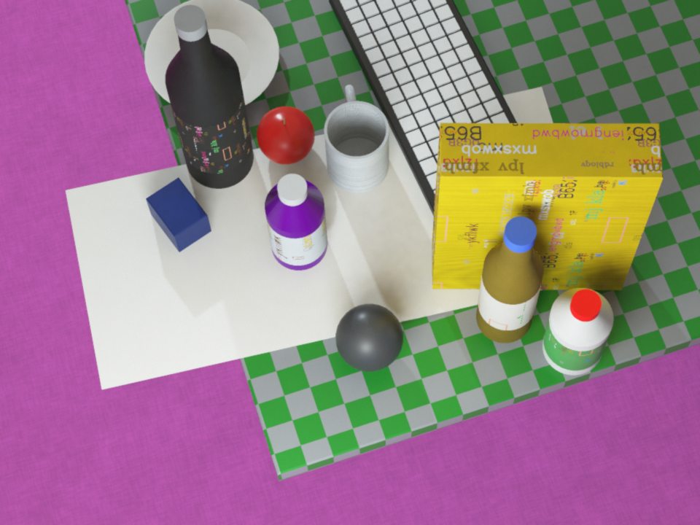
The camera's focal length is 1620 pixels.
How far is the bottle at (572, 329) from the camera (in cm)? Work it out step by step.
Real size ≈ 6.2 cm
Edge pixels: (547, 321), (606, 341)
Size in the image = √((606 − 547)² + (341 − 321)²) = 62 px
Distance = focal length × real size / size in the image = 1620 × 6.2 / 62 = 162.0 cm
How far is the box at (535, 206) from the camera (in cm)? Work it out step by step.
Real size ≈ 20.6 cm
Edge pixels: (434, 206), (652, 206)
Size in the image = 652 − 434 = 218 px
Distance = focal length × real size / size in the image = 1620 × 20.6 / 218 = 153.1 cm
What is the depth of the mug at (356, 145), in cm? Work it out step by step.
Real size ≈ 10.4 cm
Edge pixels: (356, 101), (356, 192)
Size in the image = 192 − 101 = 91 px
Distance = focal length × real size / size in the image = 1620 × 10.4 / 91 = 185.1 cm
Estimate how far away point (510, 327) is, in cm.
168.1
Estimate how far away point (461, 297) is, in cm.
174.6
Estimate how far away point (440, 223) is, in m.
1.587
